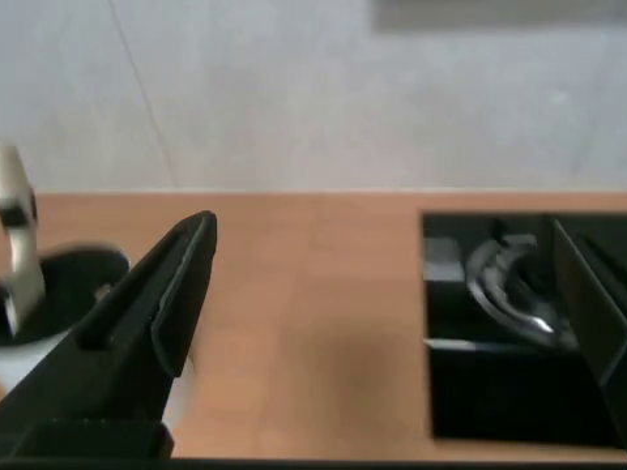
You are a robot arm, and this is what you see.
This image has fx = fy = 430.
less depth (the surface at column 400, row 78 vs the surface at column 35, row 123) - the surface at column 400, row 78
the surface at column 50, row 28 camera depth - 29.0 inches
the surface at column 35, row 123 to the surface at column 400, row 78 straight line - 27.9 inches
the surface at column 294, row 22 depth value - 25.5 inches
